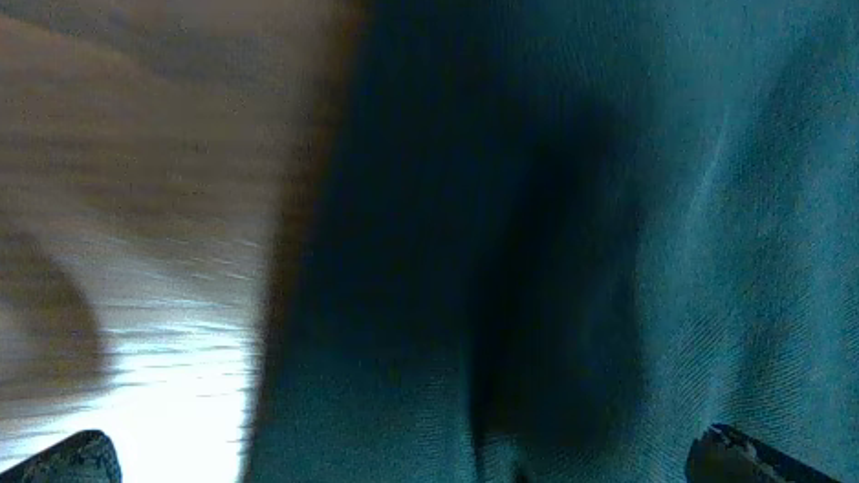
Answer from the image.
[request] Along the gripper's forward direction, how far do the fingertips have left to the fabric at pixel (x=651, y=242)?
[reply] It's 6 centimeters.
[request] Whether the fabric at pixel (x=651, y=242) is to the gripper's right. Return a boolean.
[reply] True
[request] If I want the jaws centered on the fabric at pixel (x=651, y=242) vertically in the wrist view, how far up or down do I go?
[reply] Around 1 centimeter up, I think.
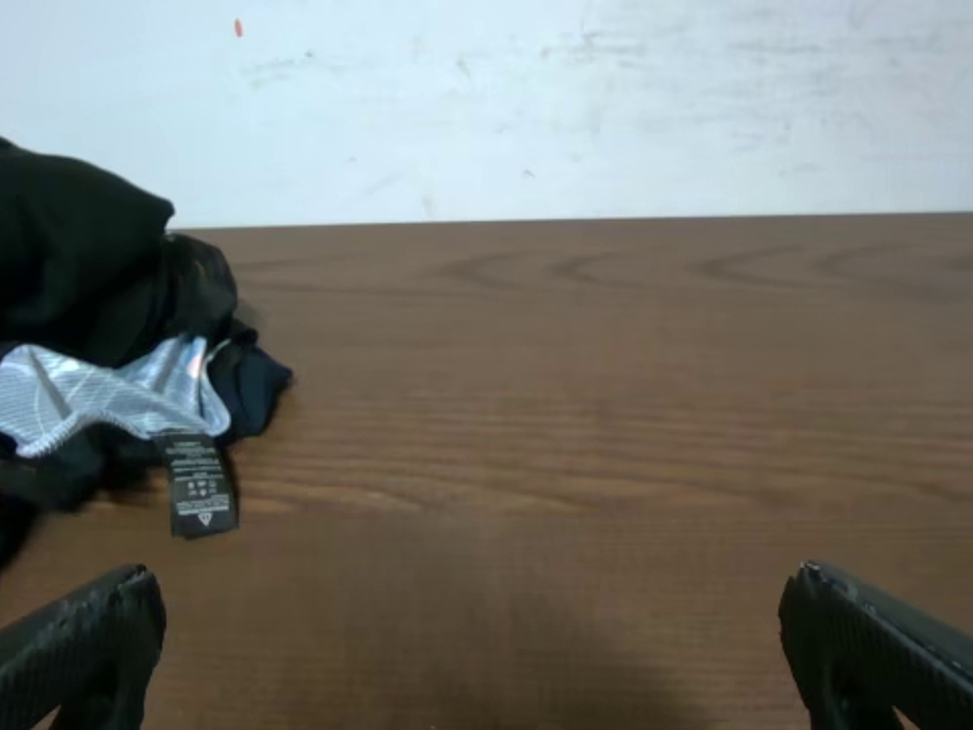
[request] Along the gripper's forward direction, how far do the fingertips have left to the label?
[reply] It's 17 centimeters.
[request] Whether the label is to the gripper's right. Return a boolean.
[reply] False
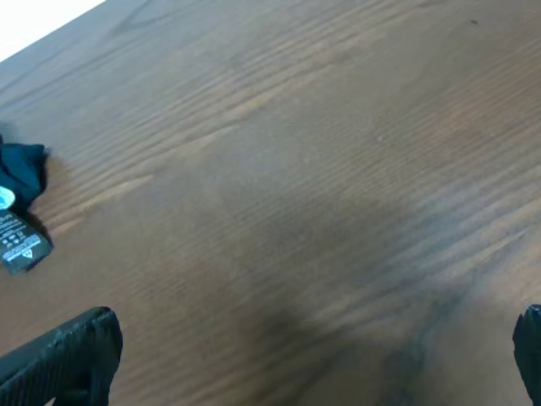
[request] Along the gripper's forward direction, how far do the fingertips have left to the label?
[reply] It's 17 centimeters.
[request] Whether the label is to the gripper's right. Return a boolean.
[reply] False
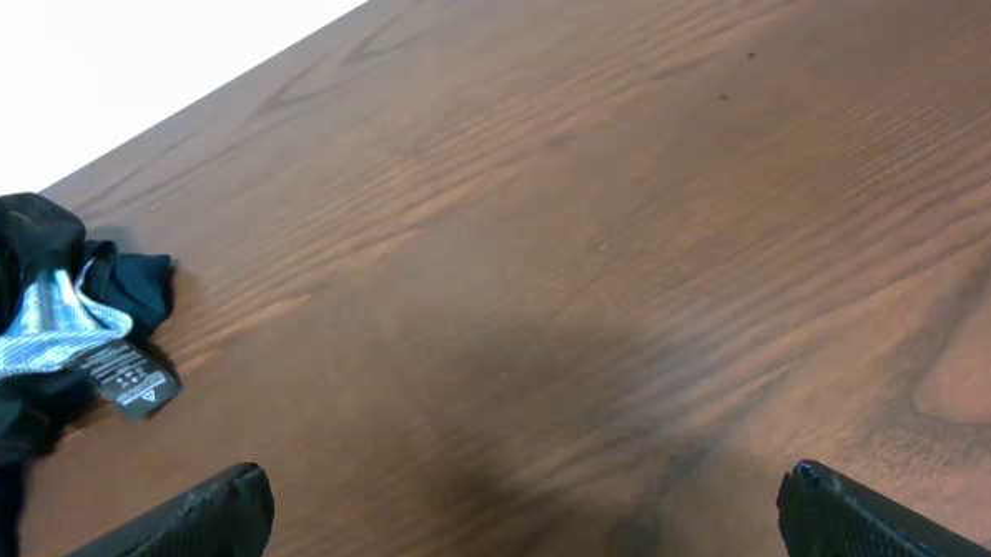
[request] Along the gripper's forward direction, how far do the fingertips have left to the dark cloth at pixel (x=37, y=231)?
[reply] It's 23 centimeters.
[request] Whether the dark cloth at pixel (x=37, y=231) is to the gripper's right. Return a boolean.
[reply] False
